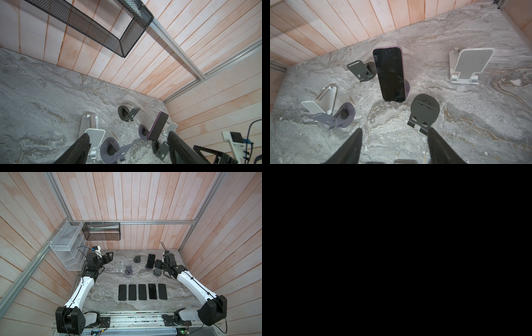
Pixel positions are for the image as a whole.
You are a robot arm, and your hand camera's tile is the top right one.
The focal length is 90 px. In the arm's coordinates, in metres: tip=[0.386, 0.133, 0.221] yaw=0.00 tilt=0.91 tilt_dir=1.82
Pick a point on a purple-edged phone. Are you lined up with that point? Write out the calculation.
Purple-edged phone: pixel (389, 74)
Where the gripper would land if it went straight down: (413, 125)
Offset right in the image ≈ -0.042 m
Offset up in the image ≈ 0.114 m
Image right, in the arm's axes = (cos(yaw), sin(yaw)) = (cos(0.00), sin(0.00)) = (1.000, 0.000)
Image up, in the arm's axes = (-sin(yaw), cos(yaw)) = (0.000, 1.000)
Move = offset right * image right + offset up * image up = -0.042 * (1.000, 0.000) + 0.114 * (0.000, 1.000) = (-0.042, 0.114) m
Target = tip + move = (0.386, 0.133) + (-0.042, 0.114) = (0.344, 0.247) m
Length of the move = sqrt((-0.042)^2 + 0.114^2) = 0.121 m
Lined up (within 0.02 m)? 0.121 >= 0.02, so no
